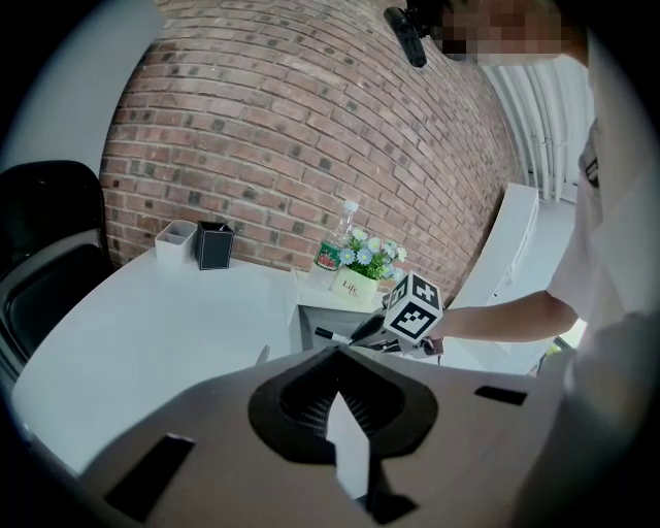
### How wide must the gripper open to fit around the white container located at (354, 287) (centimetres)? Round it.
Roughly 7 centimetres

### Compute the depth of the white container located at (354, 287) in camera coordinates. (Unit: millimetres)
Roughly 382 millimetres

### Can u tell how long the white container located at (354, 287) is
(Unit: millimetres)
Roughly 107 millimetres

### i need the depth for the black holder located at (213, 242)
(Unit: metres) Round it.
Roughly 0.35 metres

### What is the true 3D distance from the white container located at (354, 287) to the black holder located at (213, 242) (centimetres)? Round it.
Roughly 39 centimetres

